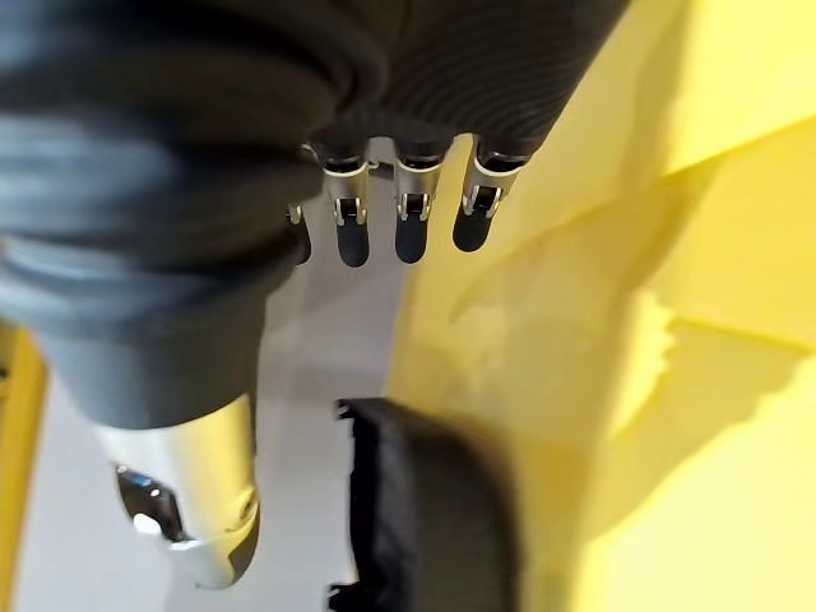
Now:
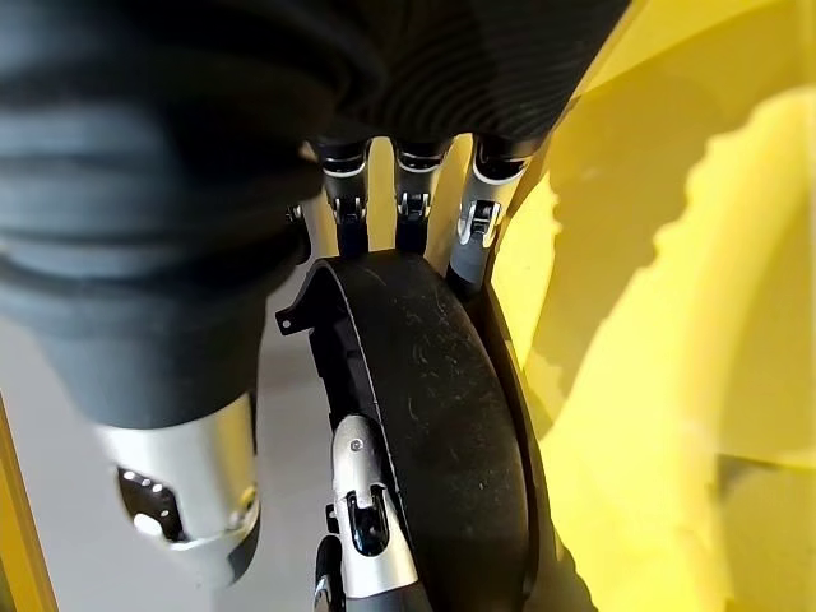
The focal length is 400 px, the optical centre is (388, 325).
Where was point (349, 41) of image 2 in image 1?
on the gripper
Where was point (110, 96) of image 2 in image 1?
on the gripper
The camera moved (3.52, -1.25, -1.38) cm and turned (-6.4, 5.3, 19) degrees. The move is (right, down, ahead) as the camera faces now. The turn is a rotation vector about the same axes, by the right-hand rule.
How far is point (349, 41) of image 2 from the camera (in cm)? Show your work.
In image 1: it moves with the camera, so can't triangulate
Depth: about 5.2 cm
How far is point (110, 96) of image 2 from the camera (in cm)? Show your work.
In image 1: it moves with the camera, so can't triangulate
Depth: about 4.0 cm
